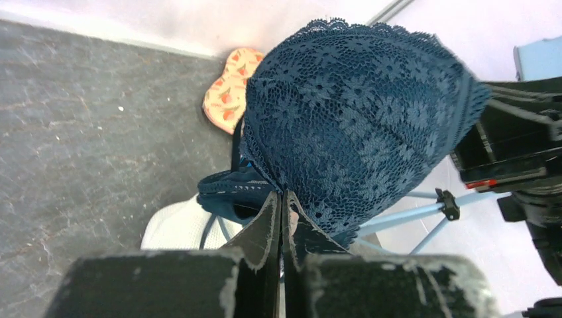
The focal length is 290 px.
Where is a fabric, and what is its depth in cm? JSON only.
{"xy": [366, 99], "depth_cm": 15.3}
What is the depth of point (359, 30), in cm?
17.4
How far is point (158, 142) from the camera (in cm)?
51.9
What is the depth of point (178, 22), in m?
0.600
